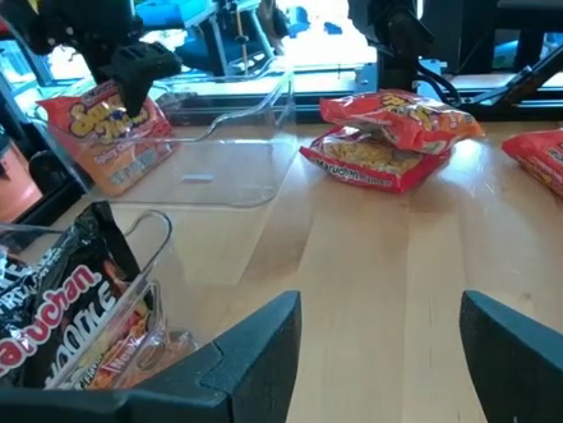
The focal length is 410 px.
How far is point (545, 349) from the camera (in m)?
0.071
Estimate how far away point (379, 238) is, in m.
0.382
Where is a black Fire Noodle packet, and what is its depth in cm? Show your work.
Location: (23, 336)
Edges: (10, 286), (73, 357)
Span in the image = √((73 - 10)² + (357 - 286)²) = 95 px
True span ≈ 4.7 cm
Distance from the camera = focal length · true span / span in the image = 410 · 4.7 / 95 = 20.3 cm
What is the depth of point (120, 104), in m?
0.451
